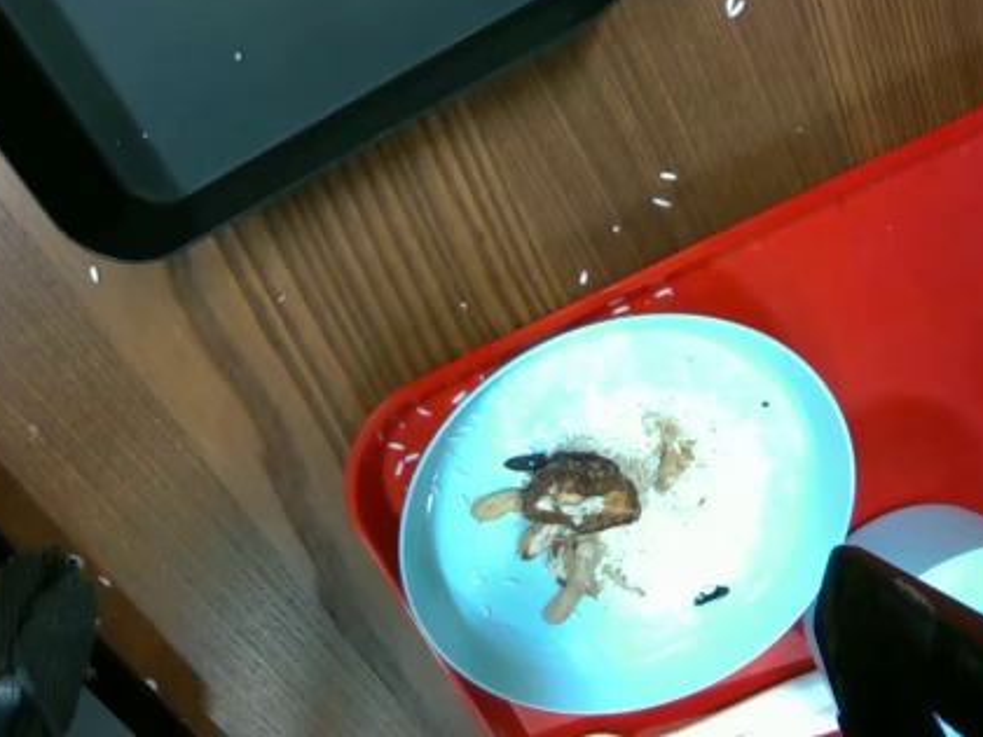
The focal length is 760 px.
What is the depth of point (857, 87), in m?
0.275
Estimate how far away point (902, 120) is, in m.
0.281
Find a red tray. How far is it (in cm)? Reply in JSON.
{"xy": [946, 270], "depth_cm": 30.2}
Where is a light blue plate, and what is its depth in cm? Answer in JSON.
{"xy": [619, 663], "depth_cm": 33.5}
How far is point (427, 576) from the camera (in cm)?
30.3
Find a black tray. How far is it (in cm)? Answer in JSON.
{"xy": [92, 174], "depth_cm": 24.2}
